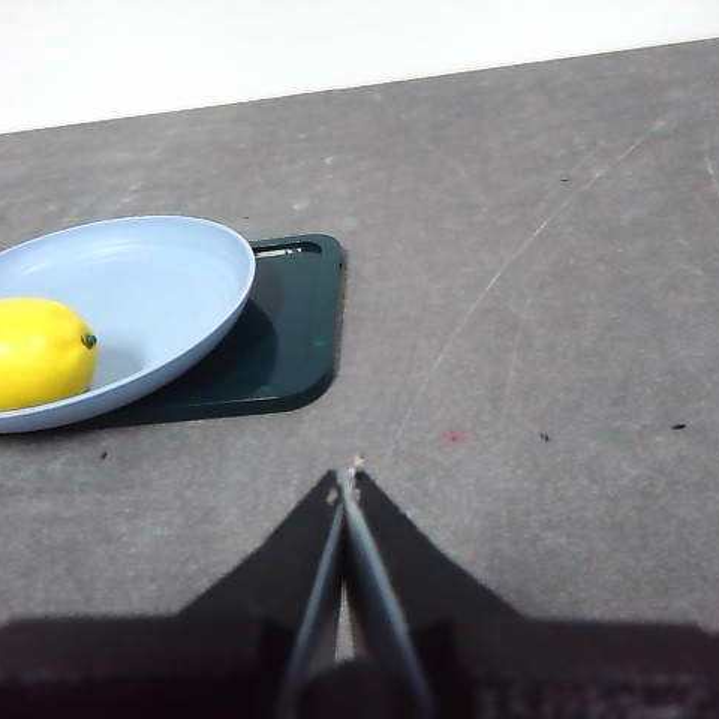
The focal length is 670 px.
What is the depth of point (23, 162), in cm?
66.9
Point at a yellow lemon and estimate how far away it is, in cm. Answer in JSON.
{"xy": [14, 352], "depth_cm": 29.2}
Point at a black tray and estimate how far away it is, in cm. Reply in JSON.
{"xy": [274, 363], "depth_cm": 34.1}
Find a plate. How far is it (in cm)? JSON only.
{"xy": [161, 285], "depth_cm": 40.9}
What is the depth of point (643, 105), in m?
0.556
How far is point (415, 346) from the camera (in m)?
0.345
